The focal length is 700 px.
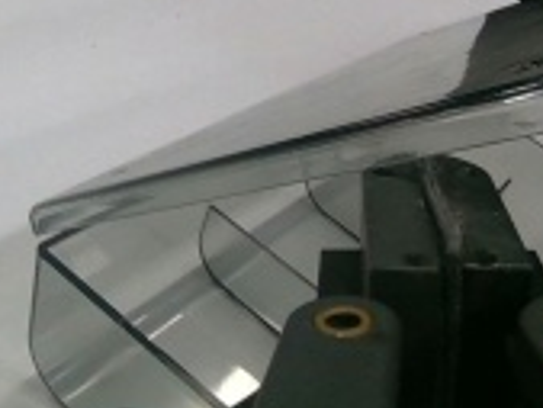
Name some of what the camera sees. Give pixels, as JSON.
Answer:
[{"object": "lid", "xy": [374, 114]}]

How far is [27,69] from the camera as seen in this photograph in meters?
0.266

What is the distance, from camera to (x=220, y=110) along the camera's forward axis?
286 mm

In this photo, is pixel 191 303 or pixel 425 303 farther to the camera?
pixel 191 303

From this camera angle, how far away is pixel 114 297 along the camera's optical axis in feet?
0.656

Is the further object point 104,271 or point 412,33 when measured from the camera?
point 412,33

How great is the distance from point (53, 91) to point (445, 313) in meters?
0.212

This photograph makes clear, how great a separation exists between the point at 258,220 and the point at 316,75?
11.8 centimetres

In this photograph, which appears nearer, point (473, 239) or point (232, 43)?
point (473, 239)

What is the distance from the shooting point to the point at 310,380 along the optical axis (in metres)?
0.065

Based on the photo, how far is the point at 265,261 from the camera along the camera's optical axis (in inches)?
9.01

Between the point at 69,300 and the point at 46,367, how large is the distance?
0.031 metres

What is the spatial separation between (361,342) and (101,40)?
9.97 inches

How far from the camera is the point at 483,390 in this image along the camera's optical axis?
8.2 centimetres

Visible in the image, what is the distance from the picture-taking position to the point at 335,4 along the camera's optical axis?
404mm

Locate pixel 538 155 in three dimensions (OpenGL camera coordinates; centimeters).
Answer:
(10.3, 1.9, -25.8)

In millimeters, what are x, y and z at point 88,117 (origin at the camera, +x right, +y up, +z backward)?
(-65, 31, -257)

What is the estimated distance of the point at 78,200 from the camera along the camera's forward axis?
15.9cm
